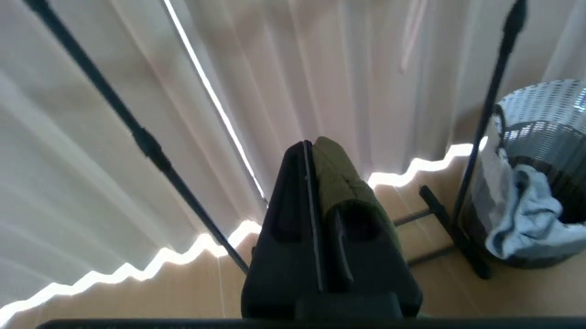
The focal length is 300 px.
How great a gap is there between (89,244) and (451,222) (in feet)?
4.438

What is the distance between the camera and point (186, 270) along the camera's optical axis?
48.66 inches

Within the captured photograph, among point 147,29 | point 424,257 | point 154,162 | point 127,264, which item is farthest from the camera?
point 127,264

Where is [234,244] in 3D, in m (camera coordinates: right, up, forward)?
(-0.230, -0.335, 1.259)

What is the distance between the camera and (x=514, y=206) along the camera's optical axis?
2.089 ft

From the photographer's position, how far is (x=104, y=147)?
85.7 cm

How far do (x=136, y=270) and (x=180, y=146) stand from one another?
0.710 metres

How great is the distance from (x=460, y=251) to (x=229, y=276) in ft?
2.830

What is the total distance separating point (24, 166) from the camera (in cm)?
83.6

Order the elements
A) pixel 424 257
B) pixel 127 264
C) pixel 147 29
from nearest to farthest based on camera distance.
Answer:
1. pixel 147 29
2. pixel 424 257
3. pixel 127 264

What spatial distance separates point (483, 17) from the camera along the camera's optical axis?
85.5cm

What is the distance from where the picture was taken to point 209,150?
96.2cm

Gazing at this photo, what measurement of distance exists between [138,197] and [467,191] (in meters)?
1.116

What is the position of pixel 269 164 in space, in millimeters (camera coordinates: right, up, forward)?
(-69, 2, 1057)

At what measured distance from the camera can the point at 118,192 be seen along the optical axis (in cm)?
98.8

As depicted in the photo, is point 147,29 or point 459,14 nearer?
point 147,29

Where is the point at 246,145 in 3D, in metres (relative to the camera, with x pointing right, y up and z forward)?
(-0.138, 0.064, 0.971)

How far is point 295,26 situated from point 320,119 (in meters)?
0.315

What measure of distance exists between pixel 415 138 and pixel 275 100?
60.1cm

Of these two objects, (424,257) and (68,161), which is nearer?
(68,161)

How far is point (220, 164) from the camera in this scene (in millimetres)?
1011

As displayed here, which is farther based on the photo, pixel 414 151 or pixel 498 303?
pixel 414 151

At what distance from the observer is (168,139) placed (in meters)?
0.889
